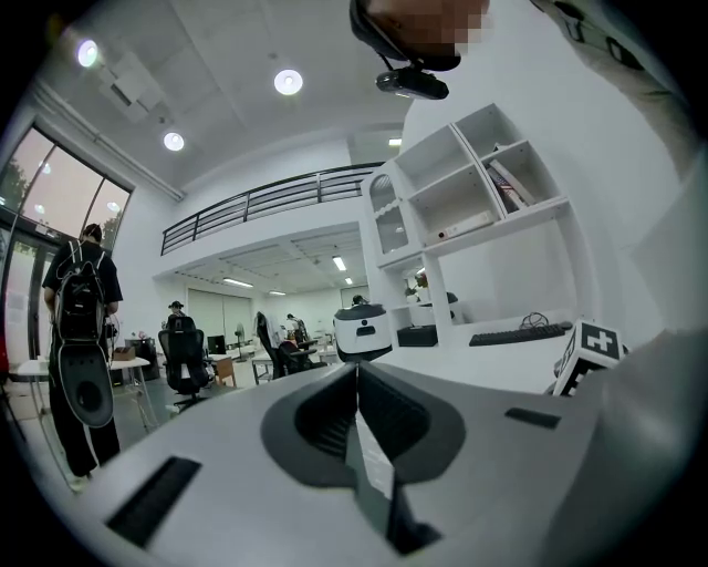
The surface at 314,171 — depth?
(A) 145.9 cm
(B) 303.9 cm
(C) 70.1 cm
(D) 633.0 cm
B
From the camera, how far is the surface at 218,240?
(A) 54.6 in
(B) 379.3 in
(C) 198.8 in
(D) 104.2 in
D
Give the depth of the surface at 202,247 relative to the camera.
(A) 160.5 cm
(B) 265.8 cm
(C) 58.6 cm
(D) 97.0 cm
B
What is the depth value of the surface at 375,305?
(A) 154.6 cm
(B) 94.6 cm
A
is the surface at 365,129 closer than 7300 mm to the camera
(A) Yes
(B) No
A
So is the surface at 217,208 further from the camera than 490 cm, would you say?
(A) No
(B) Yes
A
